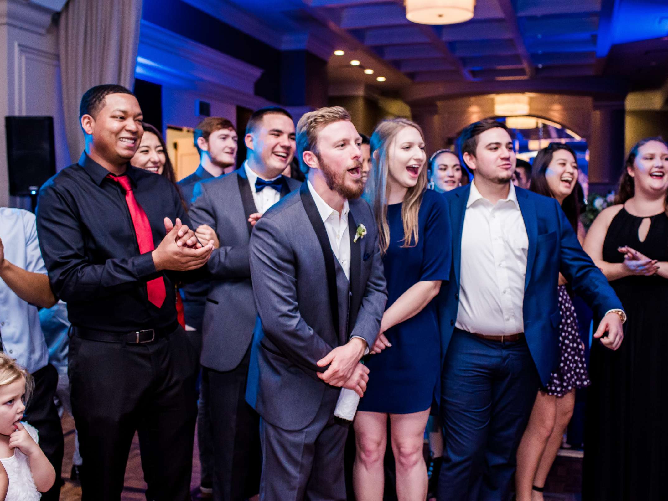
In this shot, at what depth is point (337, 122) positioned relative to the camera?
6.79ft

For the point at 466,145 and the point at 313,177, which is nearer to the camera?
the point at 313,177

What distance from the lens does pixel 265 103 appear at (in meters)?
8.51

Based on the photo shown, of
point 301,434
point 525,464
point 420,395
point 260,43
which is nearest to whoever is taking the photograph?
point 301,434

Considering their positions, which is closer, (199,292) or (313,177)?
(313,177)

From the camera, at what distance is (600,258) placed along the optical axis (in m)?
2.86

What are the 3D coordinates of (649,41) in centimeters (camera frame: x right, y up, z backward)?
(451, 299, -900)

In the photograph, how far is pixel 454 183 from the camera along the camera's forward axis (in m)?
4.33

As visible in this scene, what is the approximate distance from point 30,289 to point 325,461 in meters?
1.18

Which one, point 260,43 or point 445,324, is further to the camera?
point 260,43

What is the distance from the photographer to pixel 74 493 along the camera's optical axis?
3.23 m

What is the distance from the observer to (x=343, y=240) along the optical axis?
2.12 m

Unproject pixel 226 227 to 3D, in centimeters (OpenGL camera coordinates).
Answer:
(-45, 9, -263)

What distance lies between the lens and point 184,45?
6317mm

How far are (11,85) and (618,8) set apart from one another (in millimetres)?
6535

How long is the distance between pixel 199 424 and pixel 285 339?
156cm

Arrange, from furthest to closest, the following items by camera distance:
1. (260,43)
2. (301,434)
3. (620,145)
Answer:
(620,145) > (260,43) > (301,434)

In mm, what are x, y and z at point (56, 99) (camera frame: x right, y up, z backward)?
(-2218, 1212, -5043)

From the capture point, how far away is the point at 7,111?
4637 millimetres

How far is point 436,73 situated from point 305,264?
10.2m

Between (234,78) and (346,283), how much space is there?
5.98m

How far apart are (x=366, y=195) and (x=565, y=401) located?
4.48 ft

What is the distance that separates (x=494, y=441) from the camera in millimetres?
2609
